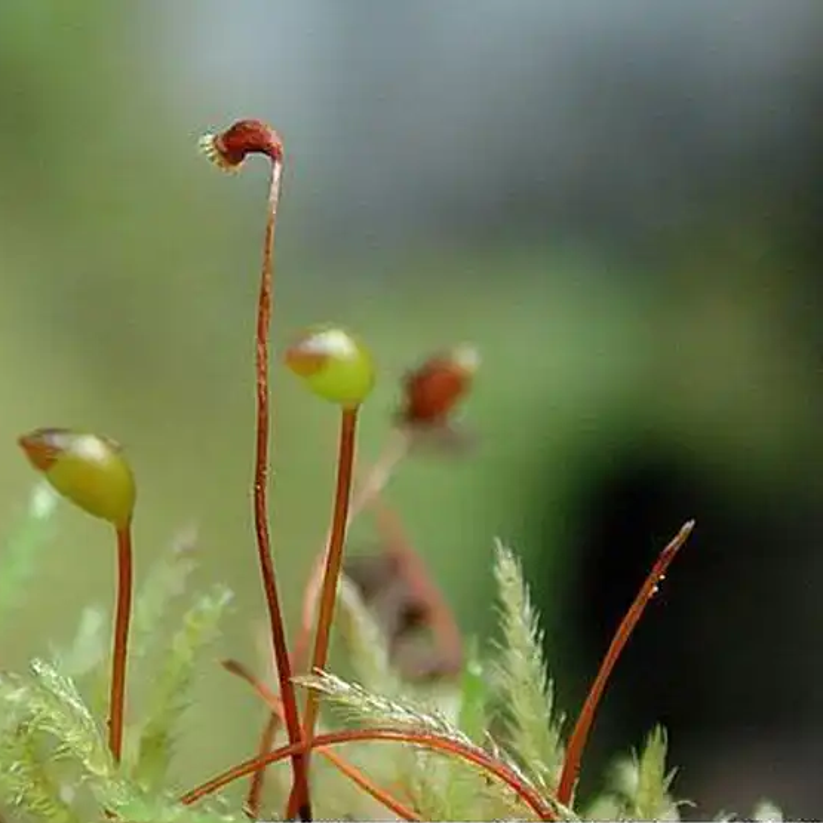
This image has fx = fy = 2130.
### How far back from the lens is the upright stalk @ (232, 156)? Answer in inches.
1.5 in

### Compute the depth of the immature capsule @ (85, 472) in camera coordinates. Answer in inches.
1.4 in

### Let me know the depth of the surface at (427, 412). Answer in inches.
1.8 in

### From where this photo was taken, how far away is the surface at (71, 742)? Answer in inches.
1.4 in

